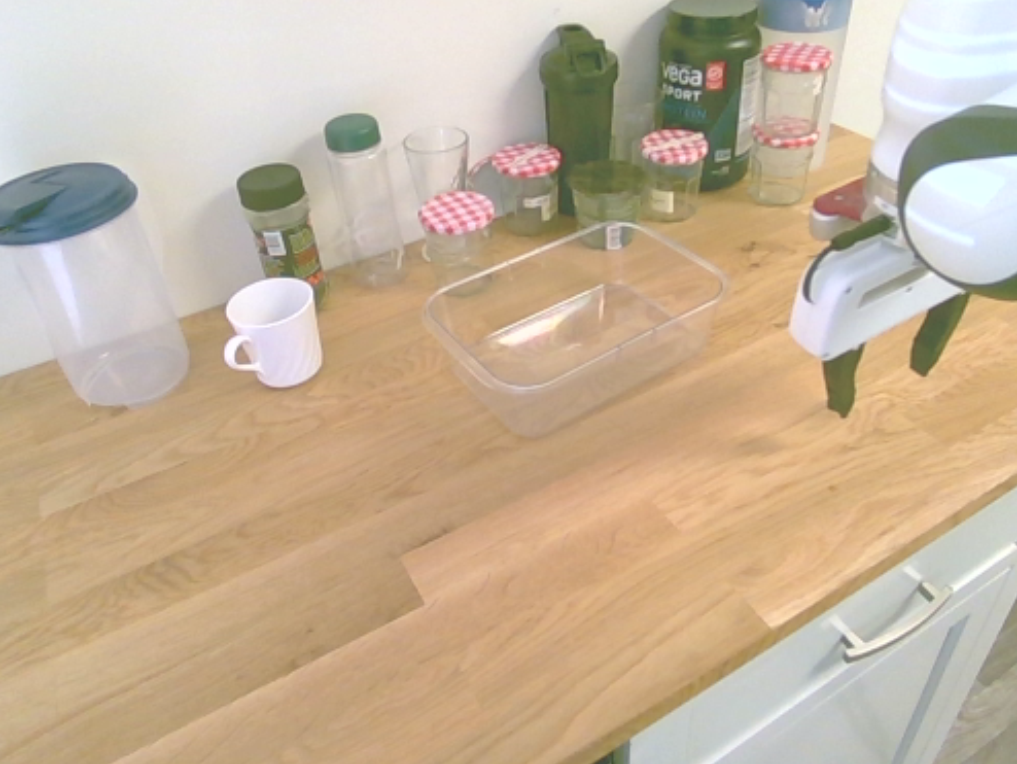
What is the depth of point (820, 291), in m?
0.55
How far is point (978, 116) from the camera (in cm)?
38.6
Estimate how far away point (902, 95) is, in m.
0.49
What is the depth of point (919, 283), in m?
0.58
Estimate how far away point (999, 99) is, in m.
0.40
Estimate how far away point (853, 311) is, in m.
0.56
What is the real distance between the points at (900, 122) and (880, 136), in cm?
3.2
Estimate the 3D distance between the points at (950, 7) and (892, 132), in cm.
8.4
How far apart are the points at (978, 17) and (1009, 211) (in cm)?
13.1
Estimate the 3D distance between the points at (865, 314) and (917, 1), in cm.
20.6
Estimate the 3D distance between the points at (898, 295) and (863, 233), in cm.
6.6
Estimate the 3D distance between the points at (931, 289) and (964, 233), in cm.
21.0
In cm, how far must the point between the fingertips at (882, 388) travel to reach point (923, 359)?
4.2
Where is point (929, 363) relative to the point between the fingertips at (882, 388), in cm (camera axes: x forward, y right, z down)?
-0.5, 3.7, -2.1
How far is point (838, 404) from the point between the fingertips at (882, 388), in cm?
5.1
